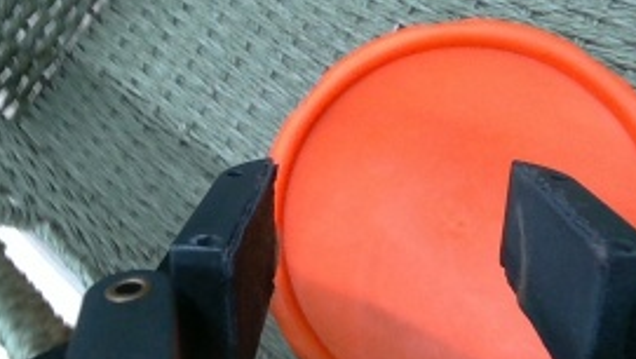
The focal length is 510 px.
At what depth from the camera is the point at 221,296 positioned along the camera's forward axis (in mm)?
72

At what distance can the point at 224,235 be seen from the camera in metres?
0.075

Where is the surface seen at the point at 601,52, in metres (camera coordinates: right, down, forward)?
(0.117, -0.052, 0.202)

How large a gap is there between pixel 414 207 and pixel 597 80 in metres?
0.071

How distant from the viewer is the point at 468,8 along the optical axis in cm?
22.9

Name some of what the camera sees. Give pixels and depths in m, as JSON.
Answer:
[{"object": "plate", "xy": [451, 148], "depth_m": 0.170}]

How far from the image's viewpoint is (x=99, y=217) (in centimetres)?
25.9

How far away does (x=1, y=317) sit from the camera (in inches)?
5.06

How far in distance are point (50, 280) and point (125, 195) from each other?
0.218 ft

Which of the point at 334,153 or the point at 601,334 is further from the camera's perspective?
the point at 334,153

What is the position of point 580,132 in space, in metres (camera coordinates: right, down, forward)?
(0.085, -0.015, 0.160)

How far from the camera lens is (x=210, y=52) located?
28.2cm

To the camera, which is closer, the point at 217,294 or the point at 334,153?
the point at 217,294

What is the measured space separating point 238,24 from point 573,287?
0.242 metres

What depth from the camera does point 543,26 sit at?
21.4 cm

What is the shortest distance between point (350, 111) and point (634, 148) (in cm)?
9.3

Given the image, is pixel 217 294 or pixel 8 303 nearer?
pixel 217 294

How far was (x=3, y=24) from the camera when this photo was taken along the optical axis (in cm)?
28.6
